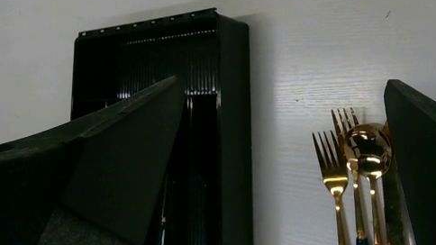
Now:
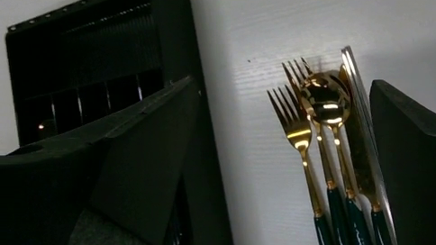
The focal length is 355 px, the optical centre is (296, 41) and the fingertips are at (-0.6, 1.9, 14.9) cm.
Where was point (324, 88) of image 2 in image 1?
[370, 141]
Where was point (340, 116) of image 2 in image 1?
[380, 170]
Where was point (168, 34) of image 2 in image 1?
[227, 65]
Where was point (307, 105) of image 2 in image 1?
[350, 155]
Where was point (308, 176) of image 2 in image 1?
[339, 221]
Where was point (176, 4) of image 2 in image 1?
[237, 35]
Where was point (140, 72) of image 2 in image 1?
[193, 94]
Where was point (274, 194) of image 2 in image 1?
[303, 234]
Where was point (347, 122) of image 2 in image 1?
[385, 175]
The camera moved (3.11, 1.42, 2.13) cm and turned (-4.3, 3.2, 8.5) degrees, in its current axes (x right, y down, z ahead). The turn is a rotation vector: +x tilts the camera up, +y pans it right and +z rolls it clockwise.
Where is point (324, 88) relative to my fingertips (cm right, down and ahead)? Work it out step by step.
In image 1: (370, 141)
Lens distortion: small
With the camera's turn undone = (370, 141) rotated by (4.3, -3.2, -8.5) degrees = (360, 102)
Disparity in x = 360 − 324 = 36 px
Pixels from centre = 360 − 296 = 64 px
Depth = (focal length × move right − pixels from centre × move ahead) ÷ disparity = (355 × 3.11 − 64 × 2.13) ÷ 36 = (1104.05 − 136.32) ÷ 36 = 967.73 ÷ 36 = 26.9 cm
Right of the camera = (x − centre x) × depth ÷ focal length = (324 − 296) × 26.9 ÷ 355 = 2.1 cm
Down from the camera = (y − centre y) × depth ÷ focal length = (88 − 41) × 26.9 ÷ 355 = 3.6 cm
Offset = (right, down, depth) − fingertips = (2.1, 3.6, 26.9) − (-0.6, 1.9, 14.9) = (2.7, 1.7, 12.0) cm
Would the fingertips close on that exact spot? no
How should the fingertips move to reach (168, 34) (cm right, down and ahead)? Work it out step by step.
In image 1: (227, 65)
Lens distortion: small
With the camera's turn undone = (227, 65) rotated by (4.3, -3.2, -8.5) degrees = (209, 50)
Disparity in x = 209 − 168 = 41 px
Pixels from centre = 209 − 296 = -87 px
Depth = (focal length × move right − pixels from centre × move ahead) ÷ disparity = (355 × 3.11 − (-87) × 2.13) ÷ 41 = (1104.05 − (-185.31)) ÷ 41 = 1289.36 ÷ 41 = 31.4 cm
Right of the camera = (x − centre x) × depth ÷ focal length = (168 − 296) × 31.4 ÷ 355 = -11.3 cm
Down from the camera = (y − centre y) × depth ÷ focal length = (34 − 41) × 31.4 ÷ 355 = -0.6 cm
Offset = (right, down, depth) − fingertips = (-11.3, -0.6, 31.4) − (-0.6, 1.9, 14.9) = (-10.7, -2.5, 16.5) cm
Would the fingertips close on that exact spot? no
